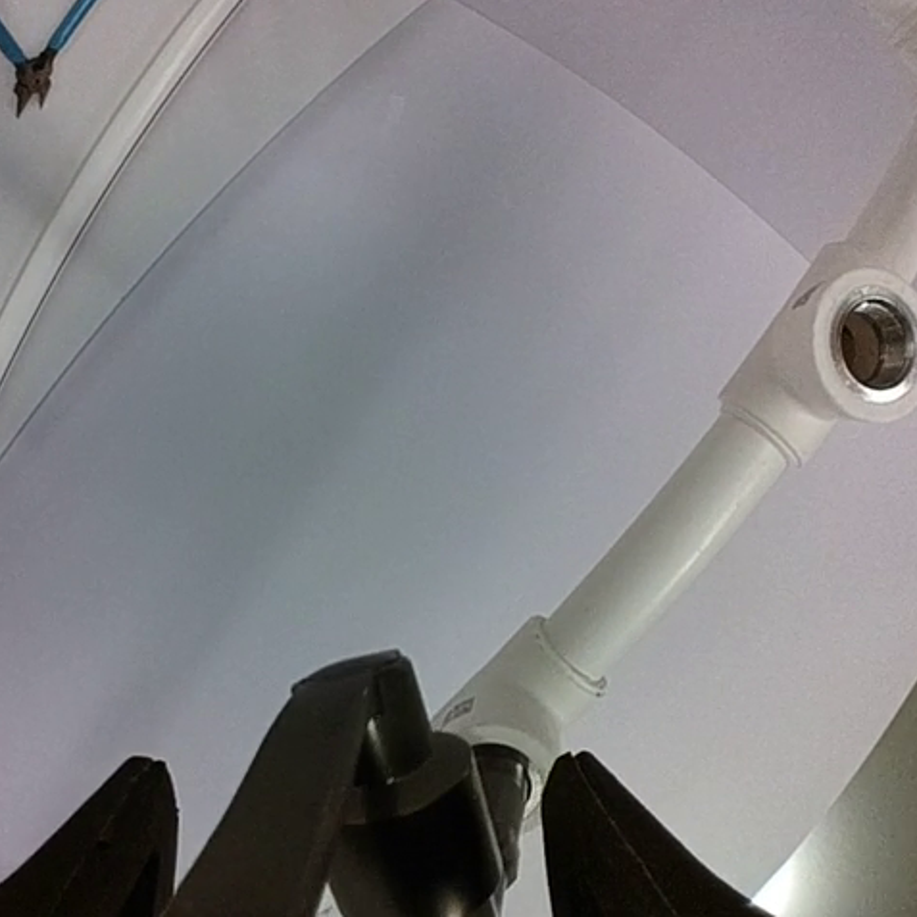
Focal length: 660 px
How far is the tap @ <341, 748> from where the picture was taken? Tell me briefly.
Roughly 7.4cm from the viewpoint.
To center the gripper's aim on the tap @ <341, 748>, which vertical direction in the camera picture? Tell me briefly.
Up from the camera's view.
